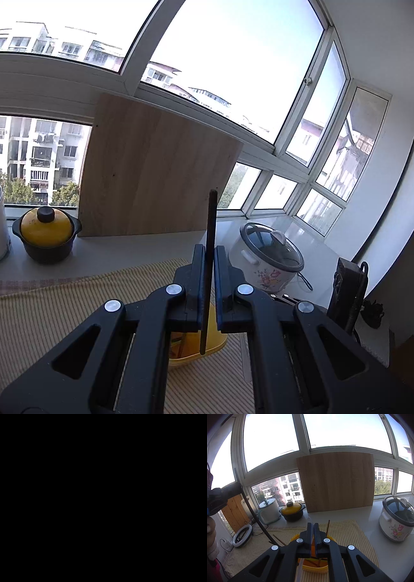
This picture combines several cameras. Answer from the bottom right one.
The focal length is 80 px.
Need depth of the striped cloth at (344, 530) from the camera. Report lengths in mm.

About 383 millimeters

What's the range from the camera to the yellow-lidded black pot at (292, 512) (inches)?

About 19.8 inches

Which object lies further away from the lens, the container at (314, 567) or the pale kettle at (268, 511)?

The pale kettle

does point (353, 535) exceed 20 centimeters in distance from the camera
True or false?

True

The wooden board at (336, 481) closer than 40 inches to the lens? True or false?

True

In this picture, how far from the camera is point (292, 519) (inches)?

About 20.6 inches

